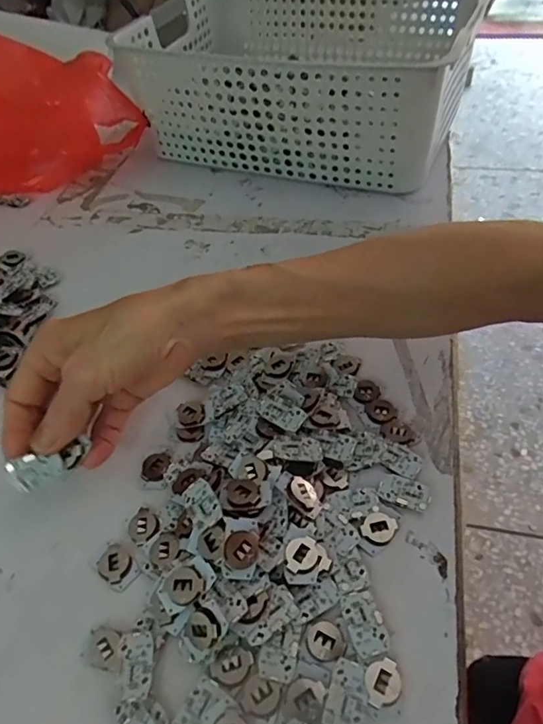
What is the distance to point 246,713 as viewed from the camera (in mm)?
237

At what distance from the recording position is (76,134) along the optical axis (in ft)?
1.89

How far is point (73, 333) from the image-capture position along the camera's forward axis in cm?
28.0

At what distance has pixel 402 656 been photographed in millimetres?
249

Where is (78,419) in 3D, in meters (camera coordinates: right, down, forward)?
(-0.107, 0.032, 0.284)

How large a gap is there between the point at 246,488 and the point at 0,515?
15.9 centimetres

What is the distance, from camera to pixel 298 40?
687 millimetres

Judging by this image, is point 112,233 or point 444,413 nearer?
point 444,413

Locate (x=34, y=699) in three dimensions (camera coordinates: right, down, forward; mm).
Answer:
(-115, 164, 250)

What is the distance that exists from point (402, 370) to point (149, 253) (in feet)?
0.87

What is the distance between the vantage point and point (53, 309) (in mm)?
439

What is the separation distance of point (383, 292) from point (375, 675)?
0.19 meters

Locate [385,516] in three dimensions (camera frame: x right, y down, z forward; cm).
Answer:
(6.4, 8.8, 29.3)

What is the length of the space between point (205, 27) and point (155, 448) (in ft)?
1.95

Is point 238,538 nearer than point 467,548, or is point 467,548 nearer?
point 238,538

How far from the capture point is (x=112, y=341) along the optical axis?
26.3 cm

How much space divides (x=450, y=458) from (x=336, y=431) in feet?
0.23

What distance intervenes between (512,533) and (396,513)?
37.03 inches

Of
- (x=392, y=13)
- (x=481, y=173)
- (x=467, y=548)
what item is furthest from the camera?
(x=481, y=173)

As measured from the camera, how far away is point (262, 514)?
0.923 feet

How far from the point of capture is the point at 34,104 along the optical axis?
1.801ft

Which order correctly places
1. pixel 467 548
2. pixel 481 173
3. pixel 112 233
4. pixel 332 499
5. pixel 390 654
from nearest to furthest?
pixel 390 654 → pixel 332 499 → pixel 112 233 → pixel 467 548 → pixel 481 173

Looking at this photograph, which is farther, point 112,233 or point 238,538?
point 112,233
